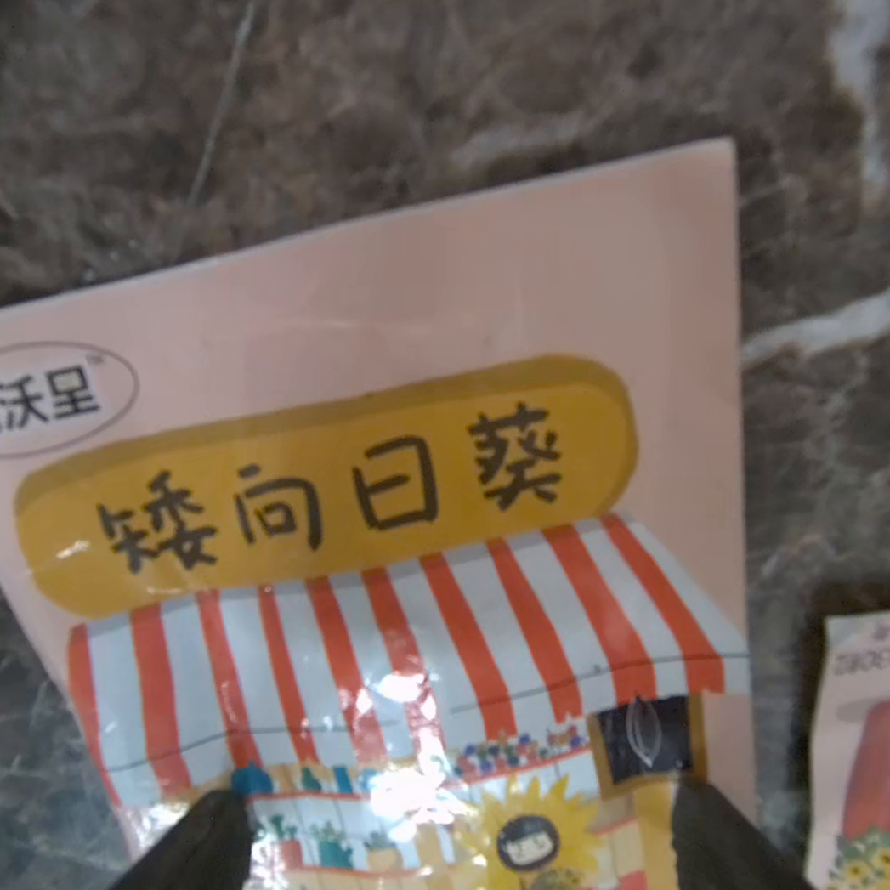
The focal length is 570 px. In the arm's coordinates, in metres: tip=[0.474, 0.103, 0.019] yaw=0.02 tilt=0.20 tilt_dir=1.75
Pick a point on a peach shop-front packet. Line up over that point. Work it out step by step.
Peach shop-front packet: at (351, 480)
Spot straight below the gripper: (461, 815)
Gap right in the picture ~ -0.016 m
Gap up in the picture ~ 0.053 m
Picture right, in the arm's axes = (cos(yaw), sin(yaw)) = (cos(0.02), sin(0.02)) = (1.000, 0.020)
Picture up, in the arm's axes = (-sin(yaw), cos(yaw)) = (-0.020, 1.000)
Move = gap right * picture right + gap up * picture up = -0.016 * (1.000, 0.020) + 0.053 * (-0.020, 1.000) = (-0.017, 0.053) m
Goal = tip + move = (0.474, 0.103) + (-0.017, 0.053) = (0.457, 0.156) m
Distance to move = sqrt((-0.017)**2 + 0.053**2) = 0.056 m
Lined up to begin with (within 0.02 m)? 0.056 >= 0.02, so no
